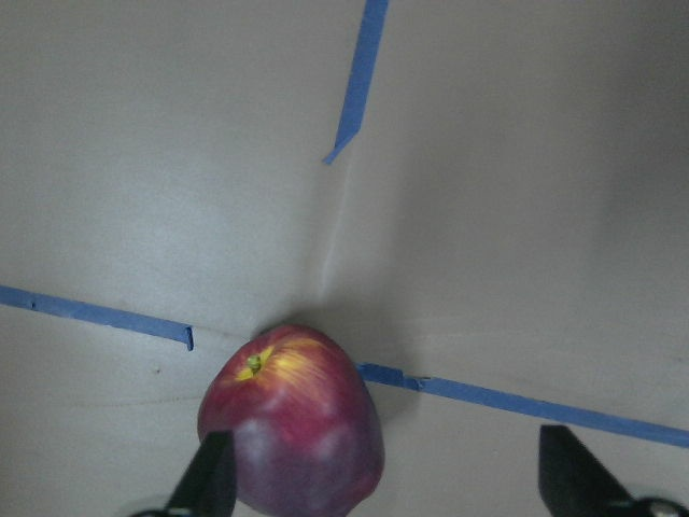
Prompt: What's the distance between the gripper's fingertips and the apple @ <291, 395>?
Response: The gap between the jaw tips and the apple @ <291, 395> is about 5.4 cm.

